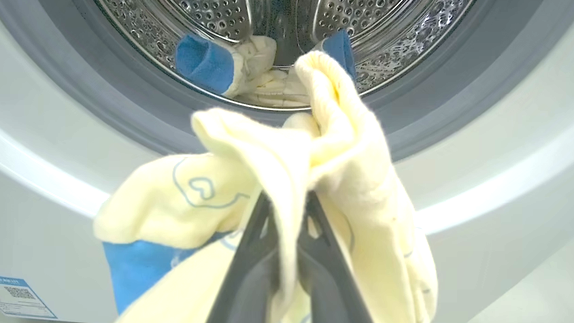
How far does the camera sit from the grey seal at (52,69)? Roughly 19.3 centimetres.
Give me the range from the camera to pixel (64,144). It's roughly 21.9 centimetres from the lens.
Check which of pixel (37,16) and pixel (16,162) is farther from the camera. Pixel (16,162) sits farther back.
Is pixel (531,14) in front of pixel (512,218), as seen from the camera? Yes
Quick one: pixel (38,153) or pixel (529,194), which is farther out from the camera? The more distant is pixel (529,194).
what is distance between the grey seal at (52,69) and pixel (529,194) roughly 34.5 centimetres
